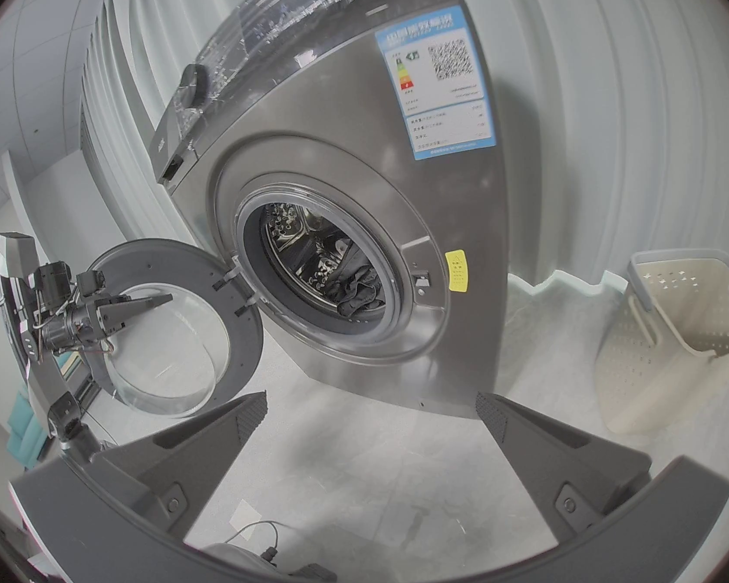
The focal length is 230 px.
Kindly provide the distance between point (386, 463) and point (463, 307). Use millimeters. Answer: 491mm
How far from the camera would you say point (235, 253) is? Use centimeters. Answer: 42.8cm
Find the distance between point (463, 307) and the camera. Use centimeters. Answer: 26.5cm
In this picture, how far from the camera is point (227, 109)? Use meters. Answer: 0.192m
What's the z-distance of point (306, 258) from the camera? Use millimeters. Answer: 671mm
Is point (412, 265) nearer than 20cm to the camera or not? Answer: no
